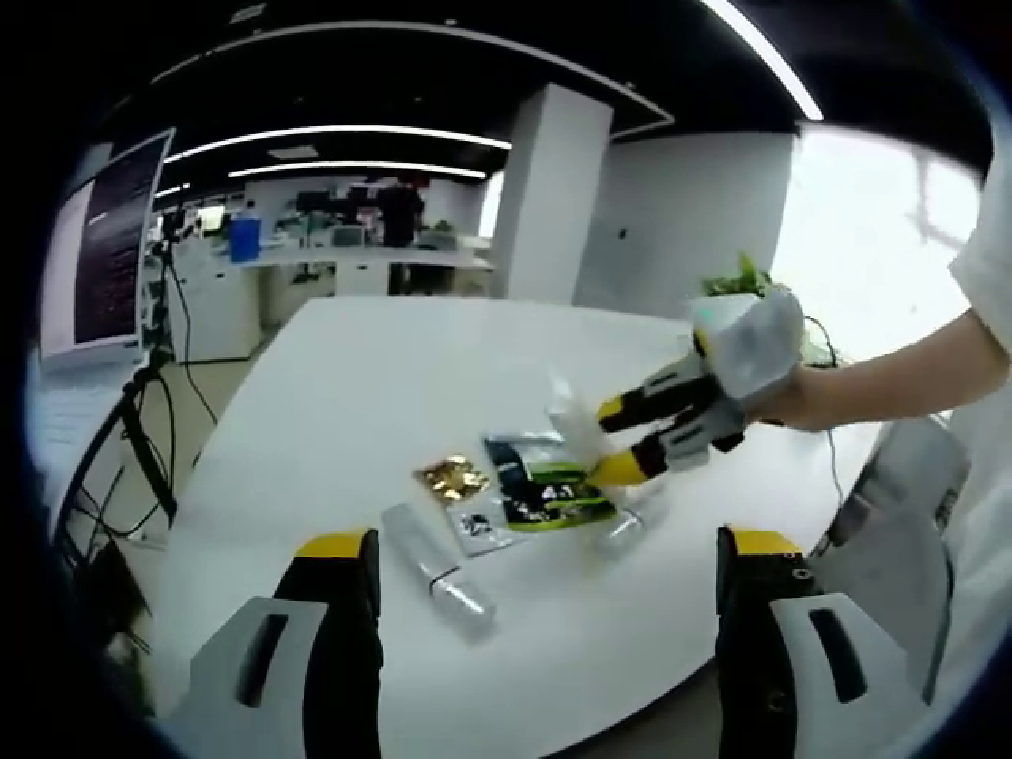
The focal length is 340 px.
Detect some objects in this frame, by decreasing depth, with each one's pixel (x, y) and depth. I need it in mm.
1. computer monitor: [358, 195]; 3734 mm
2. computer monitor: [305, 201]; 3665 mm
3. computer monitor: [429, 239]; 3236 mm
4. computer monitor: [345, 234]; 2906 mm
5. white cabinet: [351, 279]; 1962 mm
6. black green snack bag: [541, 487]; 347 mm
7. clear plastic bottle: [470, 611]; 186 mm

